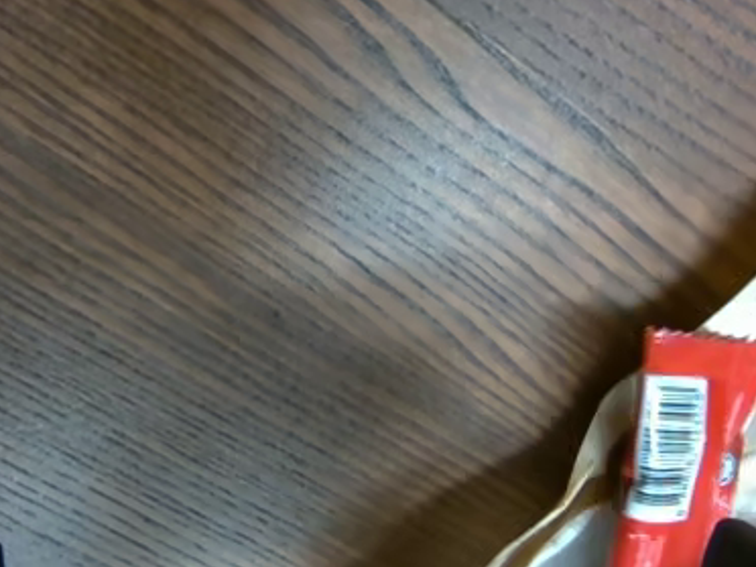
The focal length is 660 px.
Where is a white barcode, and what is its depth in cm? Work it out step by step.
Position in the image: (673, 403)
Opposite edges: (658, 521), (680, 376)
Size in the image = sqrt((680 - 658)^2 + (521 - 376)^2) = 147 px
Real size ≈ 3.3 cm
Distance from the camera = focal length * real size / size in the image = 660 * 3.3 / 147 = 14.8 cm
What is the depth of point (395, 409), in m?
0.166
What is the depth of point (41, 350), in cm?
15.2
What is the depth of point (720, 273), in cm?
16.7
